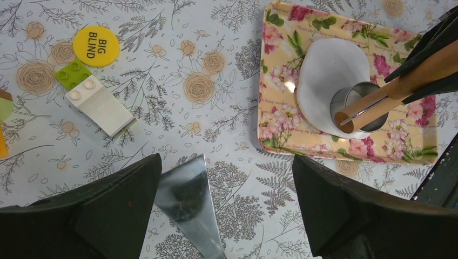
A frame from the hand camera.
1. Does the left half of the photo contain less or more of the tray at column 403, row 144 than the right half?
less
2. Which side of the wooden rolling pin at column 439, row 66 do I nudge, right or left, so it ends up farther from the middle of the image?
left
